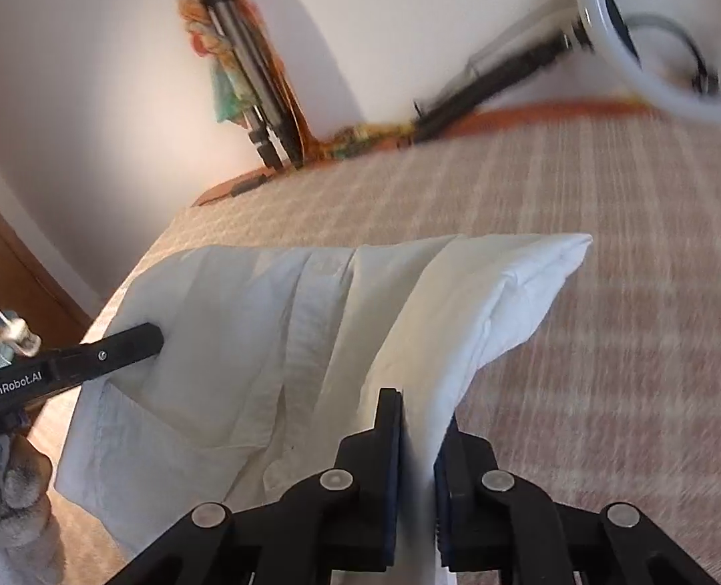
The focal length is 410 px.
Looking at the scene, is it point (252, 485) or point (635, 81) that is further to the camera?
point (635, 81)

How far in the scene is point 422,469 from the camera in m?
0.086

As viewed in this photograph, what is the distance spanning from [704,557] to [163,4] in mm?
805

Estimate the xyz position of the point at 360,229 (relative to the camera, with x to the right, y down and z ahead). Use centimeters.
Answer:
(-0.1, -5.6, 35.8)

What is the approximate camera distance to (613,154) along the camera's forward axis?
29.0 cm

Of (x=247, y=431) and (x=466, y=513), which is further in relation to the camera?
(x=247, y=431)

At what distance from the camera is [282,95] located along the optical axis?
491 mm

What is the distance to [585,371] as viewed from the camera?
0.600 ft

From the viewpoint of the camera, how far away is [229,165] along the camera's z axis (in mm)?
679

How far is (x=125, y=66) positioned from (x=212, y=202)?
336 millimetres

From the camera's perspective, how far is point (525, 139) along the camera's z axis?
1.165ft

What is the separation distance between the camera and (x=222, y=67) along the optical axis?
1.487ft

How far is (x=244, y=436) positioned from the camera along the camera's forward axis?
8.97 inches

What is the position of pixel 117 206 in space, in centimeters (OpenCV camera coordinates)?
(-65.3, -22.4, 93.2)

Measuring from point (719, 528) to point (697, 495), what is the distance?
21 mm

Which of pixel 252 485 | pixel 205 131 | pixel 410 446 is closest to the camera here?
pixel 410 446

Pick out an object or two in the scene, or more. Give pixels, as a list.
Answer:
- shirt (268,335)

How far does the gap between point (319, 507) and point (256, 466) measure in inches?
6.70
